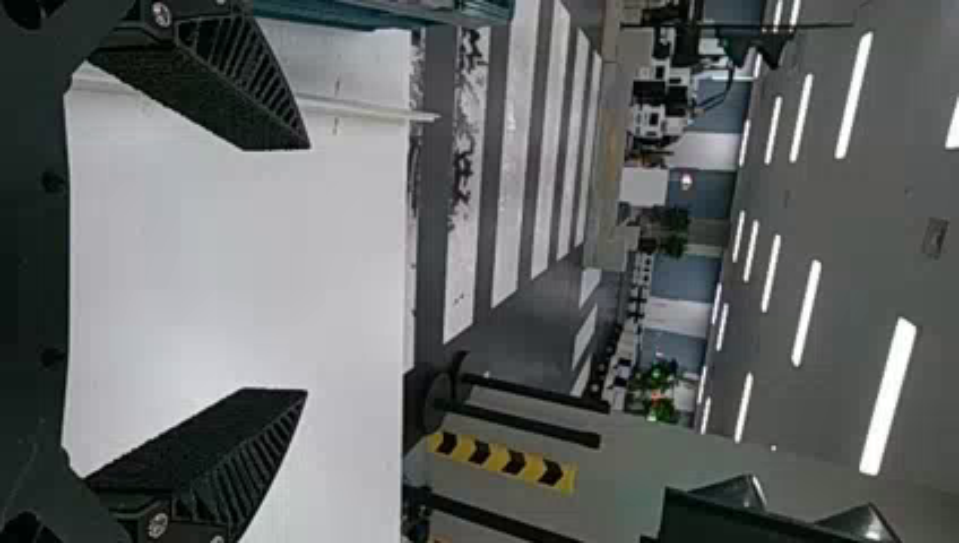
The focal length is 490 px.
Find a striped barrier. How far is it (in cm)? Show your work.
Position in the image: (523, 467)
Edge pixels: (428, 438), (573, 481)
Apparent span = sqrt((573 - 428)^2 + (481 - 438)^2) = 151 px
Physical span: about 78.6 cm
Depth = focal length * physical span / apparent span = 490 * 78.6 / 151 = 255.1 cm
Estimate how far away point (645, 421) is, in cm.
298.3
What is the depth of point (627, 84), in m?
7.424
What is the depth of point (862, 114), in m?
4.838
